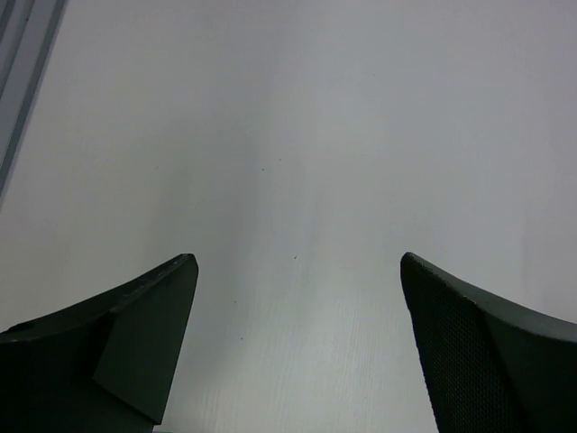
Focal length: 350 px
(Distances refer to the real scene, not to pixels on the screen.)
Point (270, 402) lies at a distance from point (21, 307) of about 26.5 centimeters.
In this image, the depth of point (270, 402) is roughly 36.7 centimeters.
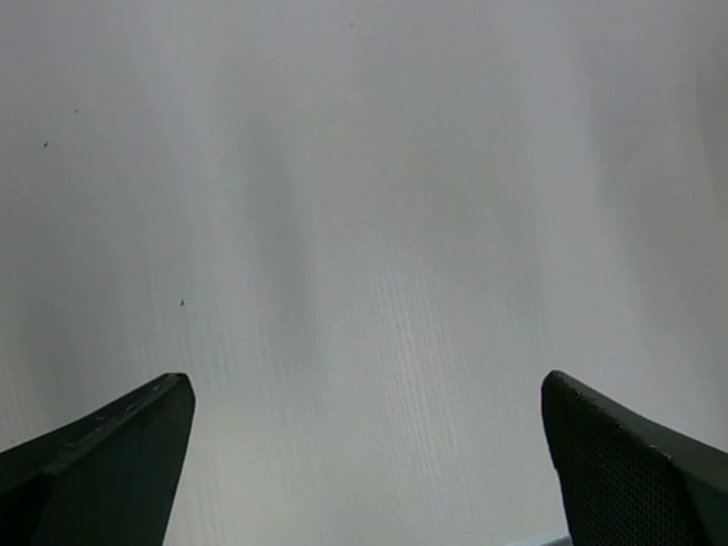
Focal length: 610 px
Point (653, 522) lies at a distance from point (122, 384) of about 28.6 centimeters.
In this image, the depth of point (317, 505) is roughly 34.6 centimeters.
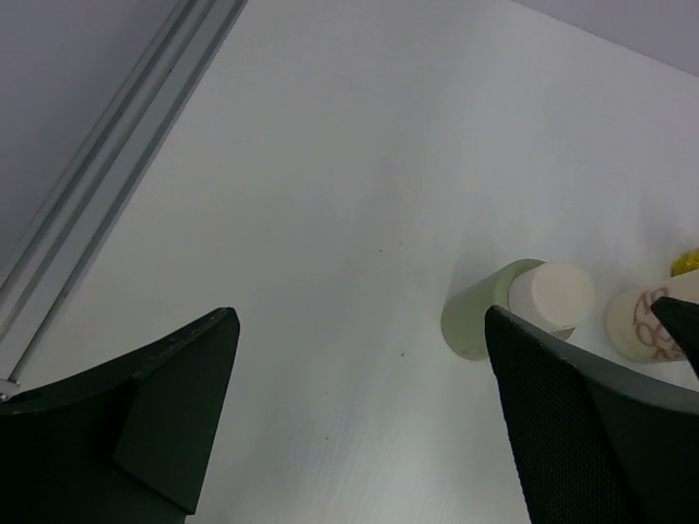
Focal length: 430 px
Point (182, 265) lies at a distance from point (638, 26) of about 63.6 centimeters.
In this image, the depth of point (113, 503) is roughly 8.1 centimeters.
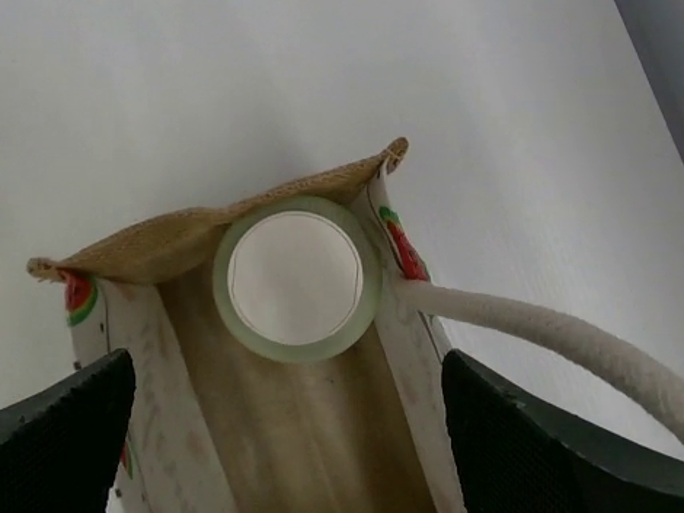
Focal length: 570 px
Point (10, 494) lies at a distance from point (137, 414) of about 16.1 centimeters.
In this image, the depth of point (50, 21) is roughly 34.8 centimeters.
